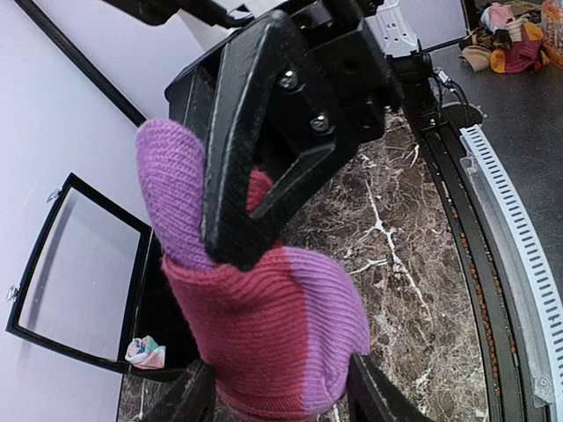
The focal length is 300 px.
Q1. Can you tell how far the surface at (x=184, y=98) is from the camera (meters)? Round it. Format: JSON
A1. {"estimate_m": 0.11}

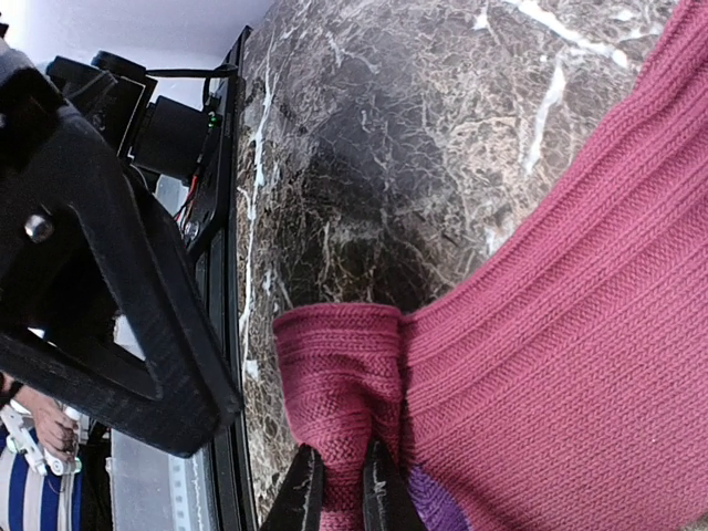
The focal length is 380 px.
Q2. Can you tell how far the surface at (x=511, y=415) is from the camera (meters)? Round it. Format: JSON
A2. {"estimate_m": 0.07}

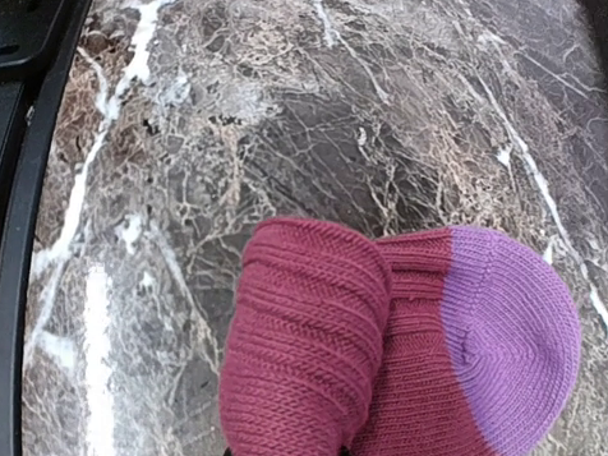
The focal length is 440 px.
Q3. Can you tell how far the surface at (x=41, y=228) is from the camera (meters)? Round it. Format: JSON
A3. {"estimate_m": 0.12}

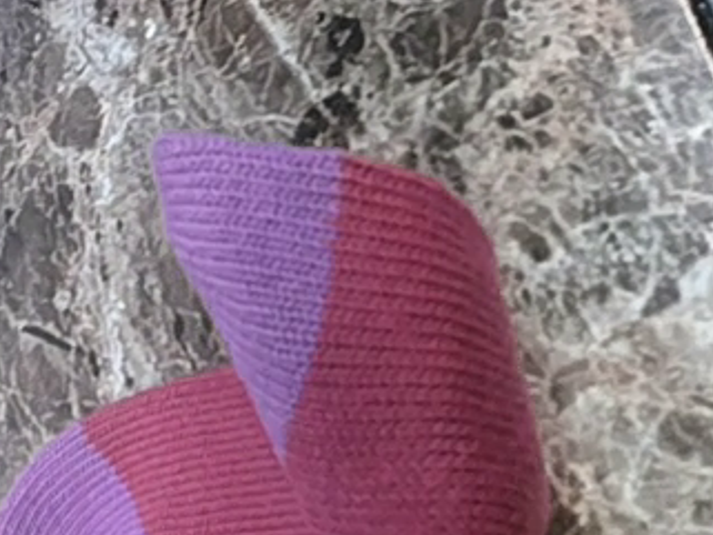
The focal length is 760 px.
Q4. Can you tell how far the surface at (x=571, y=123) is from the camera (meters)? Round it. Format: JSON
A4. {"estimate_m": 0.12}

